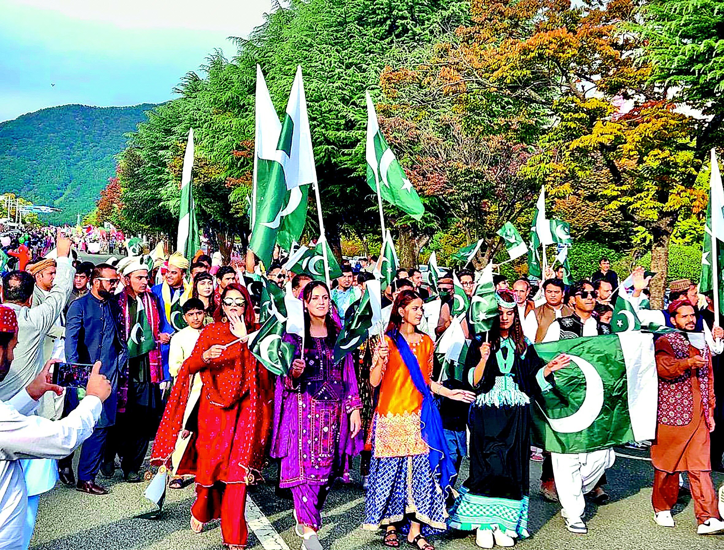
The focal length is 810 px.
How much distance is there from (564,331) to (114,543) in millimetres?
4103

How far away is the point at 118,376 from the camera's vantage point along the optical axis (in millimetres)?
7016

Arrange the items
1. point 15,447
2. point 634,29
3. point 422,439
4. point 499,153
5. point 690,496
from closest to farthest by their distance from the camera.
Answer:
point 15,447, point 422,439, point 690,496, point 634,29, point 499,153

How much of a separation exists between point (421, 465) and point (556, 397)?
4.60 ft

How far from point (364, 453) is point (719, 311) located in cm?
352

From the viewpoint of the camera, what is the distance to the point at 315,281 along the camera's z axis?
5719 millimetres

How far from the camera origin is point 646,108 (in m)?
17.3

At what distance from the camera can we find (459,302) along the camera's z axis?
785 centimetres

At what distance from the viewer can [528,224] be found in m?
28.1

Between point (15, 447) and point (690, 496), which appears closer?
point (15, 447)

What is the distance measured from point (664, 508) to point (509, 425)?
1.52 metres

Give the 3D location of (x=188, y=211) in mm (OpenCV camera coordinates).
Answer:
(-2096, -765, 9766)

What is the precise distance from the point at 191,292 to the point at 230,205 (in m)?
34.0

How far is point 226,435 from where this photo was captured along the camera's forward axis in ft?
17.4

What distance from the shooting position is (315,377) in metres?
5.41

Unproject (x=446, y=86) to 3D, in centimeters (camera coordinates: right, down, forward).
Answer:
(225, -501, 2141)

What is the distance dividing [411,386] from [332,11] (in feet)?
83.7

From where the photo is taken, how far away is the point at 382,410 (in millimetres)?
5543

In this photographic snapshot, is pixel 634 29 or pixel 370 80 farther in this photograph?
pixel 370 80

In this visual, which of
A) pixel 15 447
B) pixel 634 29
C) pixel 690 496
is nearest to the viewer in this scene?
pixel 15 447

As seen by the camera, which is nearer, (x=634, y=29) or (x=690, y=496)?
(x=690, y=496)

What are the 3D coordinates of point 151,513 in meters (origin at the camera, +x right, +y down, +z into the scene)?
(-1.55, 1.76, 5.95)

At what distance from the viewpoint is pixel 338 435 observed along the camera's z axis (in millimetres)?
5434
